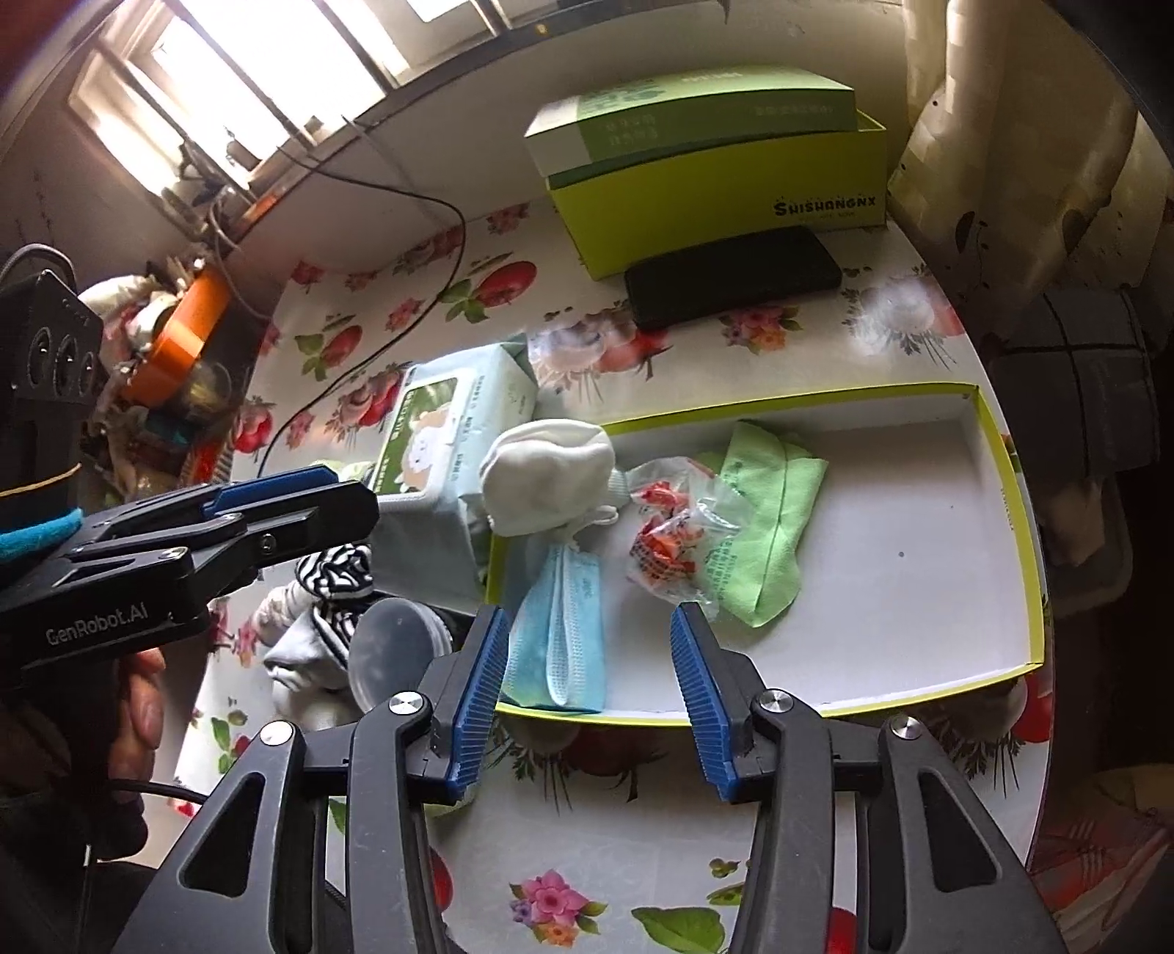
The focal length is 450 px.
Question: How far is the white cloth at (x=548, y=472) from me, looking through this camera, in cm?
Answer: 20.9cm

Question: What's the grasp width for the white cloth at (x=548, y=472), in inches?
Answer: 2.6in

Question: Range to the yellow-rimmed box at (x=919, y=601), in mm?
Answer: 176mm

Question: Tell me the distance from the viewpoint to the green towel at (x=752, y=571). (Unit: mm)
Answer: 205mm

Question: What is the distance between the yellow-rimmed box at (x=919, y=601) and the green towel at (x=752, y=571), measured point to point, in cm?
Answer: 9.2cm

